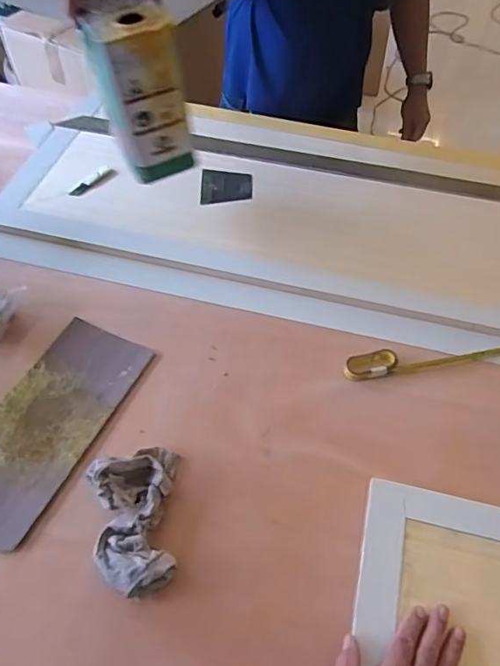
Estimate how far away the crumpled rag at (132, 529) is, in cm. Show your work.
Opposite edges: (137, 450), (150, 593)
True size parallel to the image plane ~ 17.4 cm
Size in the image = sqrt((150 - 137)**2 + (593 - 450)**2) = 144 px
Focal length ~ 510 px
Depth = focal length * true size / size in the image = 510 * 17.4 / 144 = 61.6 cm
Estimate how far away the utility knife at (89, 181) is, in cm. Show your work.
Opposite edges: (68, 195), (112, 168)
True size parallel to the image plane ~ 9.9 cm
Size in the image = sqrt((112 - 68)**2 + (195 - 168)**2) = 52 px
Depth = focal length * true size / size in the image = 510 * 9.9 / 52 = 97.1 cm
